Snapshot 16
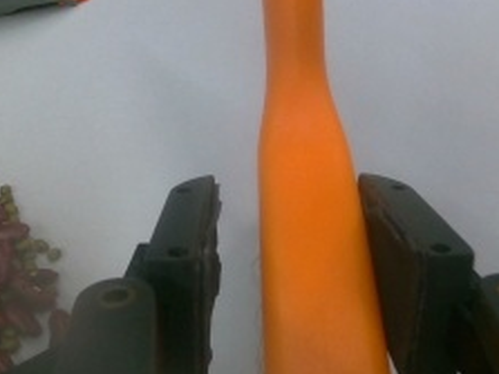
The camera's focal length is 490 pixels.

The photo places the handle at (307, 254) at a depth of 9.0 cm.
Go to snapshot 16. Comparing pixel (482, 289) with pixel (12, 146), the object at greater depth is pixel (12, 146).
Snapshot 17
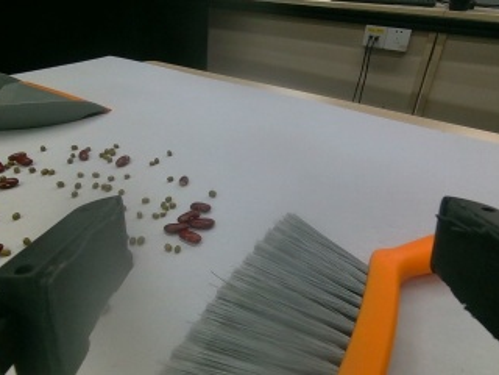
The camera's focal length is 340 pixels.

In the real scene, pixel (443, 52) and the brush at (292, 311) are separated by 142.0 cm, point to point.
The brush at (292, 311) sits 16.3 cm from the camera.
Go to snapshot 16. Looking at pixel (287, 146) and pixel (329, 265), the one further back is pixel (287, 146).
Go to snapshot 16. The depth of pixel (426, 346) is 7.5 cm.
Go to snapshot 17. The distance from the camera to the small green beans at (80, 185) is 25.9 cm.
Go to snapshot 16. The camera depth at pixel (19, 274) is 16.6 cm.
